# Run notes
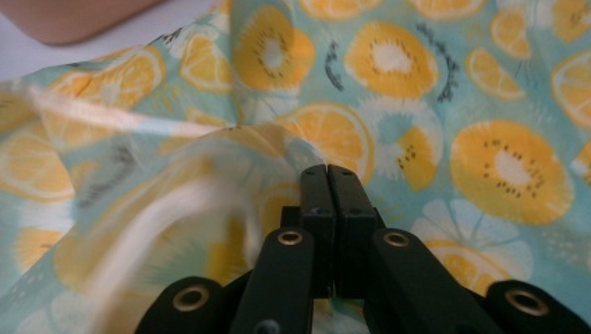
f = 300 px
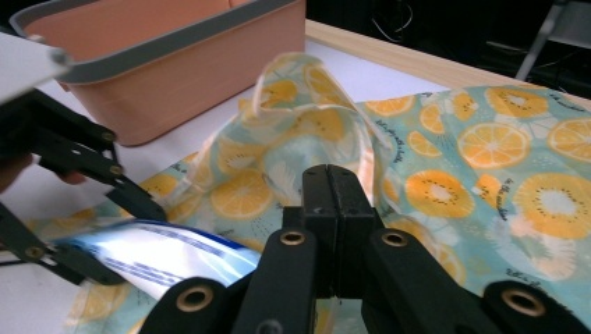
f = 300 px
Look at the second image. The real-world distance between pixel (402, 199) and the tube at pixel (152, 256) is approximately 16.7 cm.
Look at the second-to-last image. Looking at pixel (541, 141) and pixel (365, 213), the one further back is pixel (541, 141).
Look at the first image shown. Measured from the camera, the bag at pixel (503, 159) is 13.7 cm away.
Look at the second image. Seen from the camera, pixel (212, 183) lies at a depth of 22.1 cm.
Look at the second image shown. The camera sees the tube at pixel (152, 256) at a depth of 17.0 cm.
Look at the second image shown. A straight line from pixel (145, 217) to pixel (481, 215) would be 22.5 cm long.
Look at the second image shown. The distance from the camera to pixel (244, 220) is 21.1 cm.
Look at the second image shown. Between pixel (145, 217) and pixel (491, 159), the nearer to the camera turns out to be pixel (145, 217).
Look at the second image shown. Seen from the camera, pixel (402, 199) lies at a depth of 21.8 cm.
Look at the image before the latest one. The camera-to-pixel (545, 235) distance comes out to 12.3 cm.
